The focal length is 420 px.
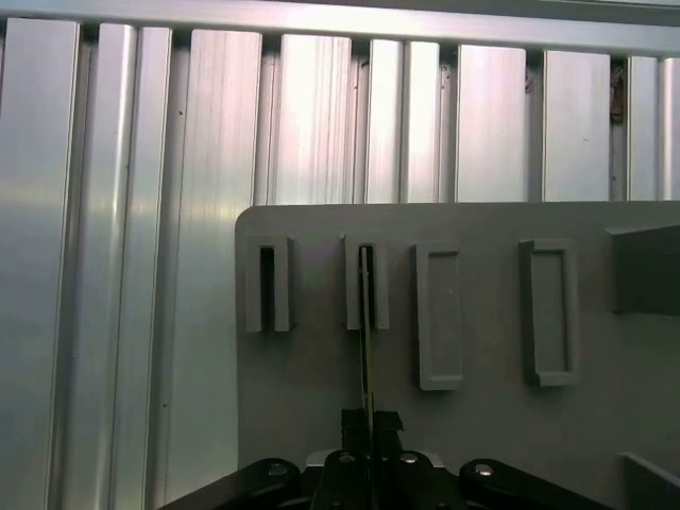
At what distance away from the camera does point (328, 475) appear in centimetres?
10.6

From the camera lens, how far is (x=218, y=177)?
0.183 m

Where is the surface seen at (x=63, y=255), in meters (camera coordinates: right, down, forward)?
(-0.118, -0.002, 0.178)

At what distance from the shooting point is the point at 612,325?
0.582ft

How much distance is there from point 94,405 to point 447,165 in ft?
0.604

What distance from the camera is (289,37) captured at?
186mm

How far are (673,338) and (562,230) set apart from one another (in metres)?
0.067

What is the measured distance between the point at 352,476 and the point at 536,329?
102mm

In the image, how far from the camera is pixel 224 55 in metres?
0.185

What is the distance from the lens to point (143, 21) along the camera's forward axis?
0.605ft

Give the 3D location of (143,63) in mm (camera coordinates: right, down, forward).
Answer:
(-86, -88, 184)

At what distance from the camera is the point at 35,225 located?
179 mm

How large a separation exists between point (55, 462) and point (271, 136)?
0.166 meters

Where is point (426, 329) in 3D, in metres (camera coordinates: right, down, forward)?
(0.035, 0.027, 0.165)

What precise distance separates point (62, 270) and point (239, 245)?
0.078m

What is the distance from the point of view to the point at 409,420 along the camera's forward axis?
172 mm

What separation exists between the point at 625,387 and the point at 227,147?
7.84 inches

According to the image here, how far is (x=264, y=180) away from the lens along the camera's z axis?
0.184 metres
